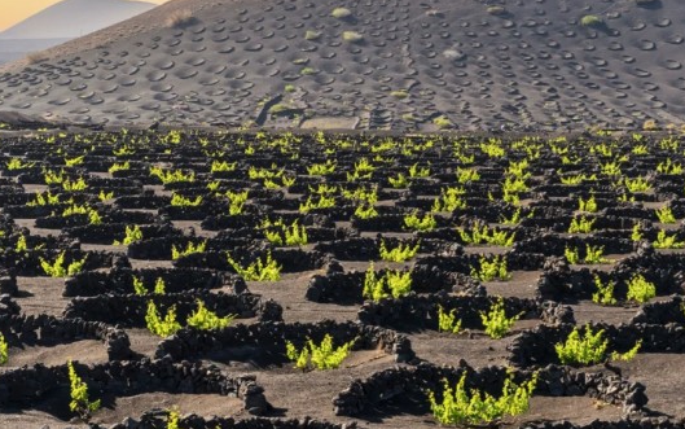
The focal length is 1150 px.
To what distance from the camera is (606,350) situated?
1647cm

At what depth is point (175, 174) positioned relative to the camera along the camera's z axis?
41.5m

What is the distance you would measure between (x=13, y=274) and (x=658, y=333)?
12567 millimetres

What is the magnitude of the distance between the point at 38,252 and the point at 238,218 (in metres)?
7.09

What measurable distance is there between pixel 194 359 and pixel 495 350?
430 centimetres

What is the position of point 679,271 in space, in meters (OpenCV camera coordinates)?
(6.45, 1.09, 21.94)

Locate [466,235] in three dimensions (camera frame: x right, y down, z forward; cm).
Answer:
(290, 48, 2675)

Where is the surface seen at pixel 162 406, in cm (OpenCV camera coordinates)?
(-218, 232, 1394)

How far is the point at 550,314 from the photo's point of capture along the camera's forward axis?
18350mm

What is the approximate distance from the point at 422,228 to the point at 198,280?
26.5 feet

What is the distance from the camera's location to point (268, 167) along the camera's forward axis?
4648 centimetres

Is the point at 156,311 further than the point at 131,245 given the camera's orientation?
No

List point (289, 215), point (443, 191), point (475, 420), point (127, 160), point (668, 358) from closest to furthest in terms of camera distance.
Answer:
1. point (475, 420)
2. point (668, 358)
3. point (289, 215)
4. point (443, 191)
5. point (127, 160)

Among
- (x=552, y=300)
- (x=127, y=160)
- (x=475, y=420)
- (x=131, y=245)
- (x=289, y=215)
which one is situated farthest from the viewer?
(x=127, y=160)

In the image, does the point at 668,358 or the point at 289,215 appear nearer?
the point at 668,358

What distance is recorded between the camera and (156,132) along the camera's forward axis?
7434cm

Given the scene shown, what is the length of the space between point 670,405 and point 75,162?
37.0 meters

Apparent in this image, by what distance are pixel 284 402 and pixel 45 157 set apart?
38.3 metres

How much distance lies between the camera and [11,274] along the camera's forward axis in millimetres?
22347

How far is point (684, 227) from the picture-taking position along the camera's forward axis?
92.3ft

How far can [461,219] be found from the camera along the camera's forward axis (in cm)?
2981

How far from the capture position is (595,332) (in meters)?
16.8

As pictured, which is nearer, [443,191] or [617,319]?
[617,319]
